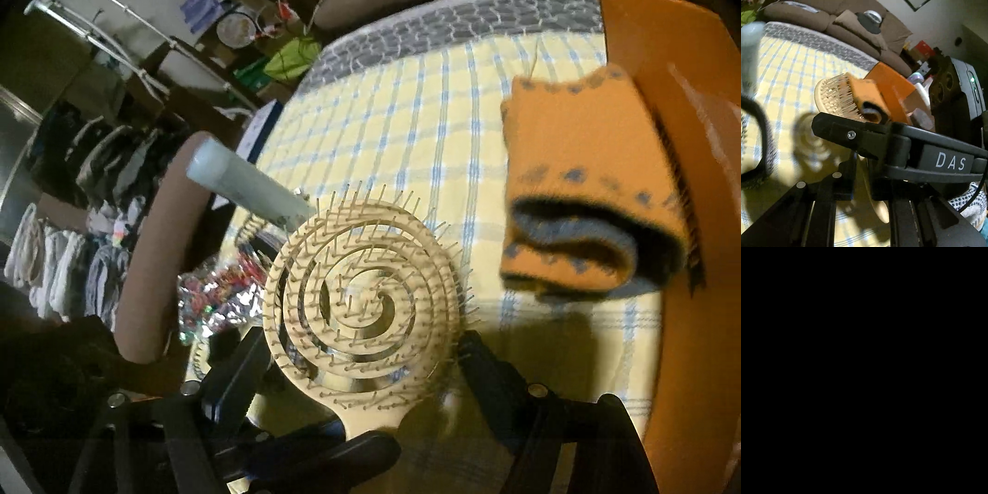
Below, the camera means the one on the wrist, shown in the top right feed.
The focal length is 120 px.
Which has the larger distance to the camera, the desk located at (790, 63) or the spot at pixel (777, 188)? desk located at (790, 63)
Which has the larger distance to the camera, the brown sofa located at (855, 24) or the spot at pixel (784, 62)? brown sofa located at (855, 24)
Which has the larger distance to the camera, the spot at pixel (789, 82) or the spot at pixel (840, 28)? spot at pixel (840, 28)
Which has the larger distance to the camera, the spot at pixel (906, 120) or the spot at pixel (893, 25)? spot at pixel (893, 25)
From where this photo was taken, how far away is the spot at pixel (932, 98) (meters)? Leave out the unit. 0.13
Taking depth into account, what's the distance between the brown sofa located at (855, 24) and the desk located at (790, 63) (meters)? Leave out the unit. 0.82
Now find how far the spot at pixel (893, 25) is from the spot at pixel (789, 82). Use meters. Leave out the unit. 1.67
